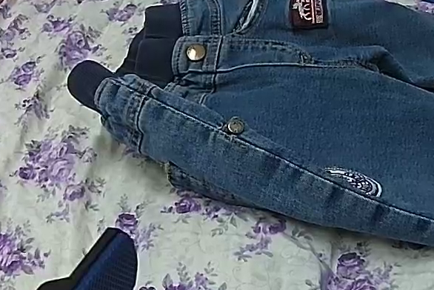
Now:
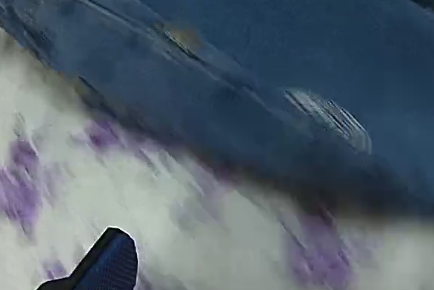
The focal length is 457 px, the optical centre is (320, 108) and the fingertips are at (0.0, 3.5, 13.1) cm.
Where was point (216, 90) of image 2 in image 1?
[265, 166]
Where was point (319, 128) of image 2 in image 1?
[346, 190]
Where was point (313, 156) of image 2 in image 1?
[342, 210]
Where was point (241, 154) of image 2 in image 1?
[285, 210]
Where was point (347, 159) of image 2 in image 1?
[369, 210]
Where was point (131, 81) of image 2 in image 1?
[203, 161]
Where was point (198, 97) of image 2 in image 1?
[251, 171]
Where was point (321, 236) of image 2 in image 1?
[350, 266]
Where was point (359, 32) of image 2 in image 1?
[379, 121]
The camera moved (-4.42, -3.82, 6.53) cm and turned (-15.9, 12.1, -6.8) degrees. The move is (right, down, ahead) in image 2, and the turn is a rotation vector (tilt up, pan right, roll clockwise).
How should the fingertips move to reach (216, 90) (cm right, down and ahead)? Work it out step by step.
Same point in image 1: (265, 166)
Lens distortion: small
Corrected for the turn = (265, 166) rotated by (15.9, -12.1, 6.8) degrees = (163, 24)
Disparity in y = 24 - 90 = -66 px
Pixels from centre = 24 - 108 = -84 px
Depth = (focal length · move down - pixels from centre · move ahead) / disparity = (457 · (-3.82) - (-84) · 6.53) / (-66) = (-1745.74 - (-548.52)) / (-66) = -1197.22 / (-66) = 18.1 cm
Right of the camera = (x - centre x) · depth / focal length = (216 - 320) · 18.1 / 457 = -4.1 cm
Down from the camera = (y - centre y) · depth / focal length = (90 - 108) · 18.1 / 457 = -0.7 cm
Offset = (right, down, depth) - fingertips = (-4.1, -0.7, 18.1) - (0.0, 3.5, 13.1) = (-4.1, -4.2, 5.0) cm
Between the fingers? no
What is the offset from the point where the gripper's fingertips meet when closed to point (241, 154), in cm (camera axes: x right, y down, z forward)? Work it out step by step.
Same point in image 1: (285, 210)
Lens distortion: small
Corrected for the turn = (285, 210) rotated by (15.9, -12.1, 6.8) degrees = (182, 72)
Disparity in y = 72 - 154 = -82 px
Pixels from centre = 72 - 108 = -36 px
Depth = (focal length · move down - pixels from centre · move ahead) / disparity = (457 · (-3.82) - (-36) · 6.53) / (-82) = (-1745.74 - (-235.08)) / (-82) = -1510.66 / (-82) = 18.4 cm
Right of the camera = (x - centre x) · depth / focal length = (241 - 320) · 18.4 / 457 = -3.2 cm
Down from the camera = (y - centre y) · depth / focal length = (154 - 108) · 18.4 / 457 = 1.9 cm
Offset = (right, down, depth) - fingertips = (-3.2, 1.9, 18.4) - (0.0, 3.5, 13.1) = (-3.2, -1.6, 5.3) cm
Between the fingers? no
